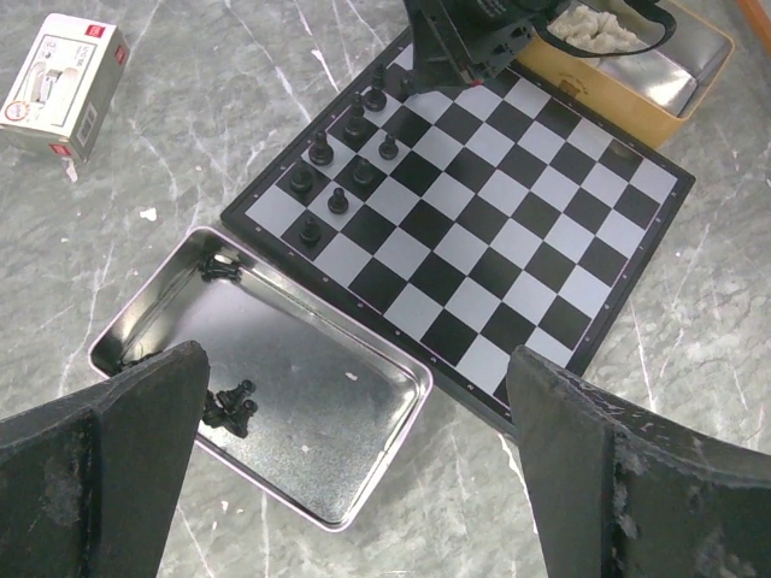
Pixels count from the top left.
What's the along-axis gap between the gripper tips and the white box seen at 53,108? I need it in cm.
For the fingertips to be even with the white box seen at 53,108, the arm must advance 26.3cm.
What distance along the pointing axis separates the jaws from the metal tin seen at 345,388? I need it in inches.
Along the tool axis, the metal tin seen at 345,388 sits beyond the tool tip by 3.9in.
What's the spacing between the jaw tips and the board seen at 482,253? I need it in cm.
Measured from the fingertips, the board seen at 482,253 is 26.9cm away.
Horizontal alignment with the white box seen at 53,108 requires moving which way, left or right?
To reach the white box seen at 53,108, the hand has to go left.
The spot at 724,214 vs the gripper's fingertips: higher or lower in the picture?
In the picture, the spot at 724,214 appears higher than the gripper's fingertips.
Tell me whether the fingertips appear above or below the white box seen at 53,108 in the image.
The fingertips appear below the white box seen at 53,108 in the image.
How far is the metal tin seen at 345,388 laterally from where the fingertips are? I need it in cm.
Taken left-right from the claw, the metal tin seen at 345,388 is located 1.7cm to the left.
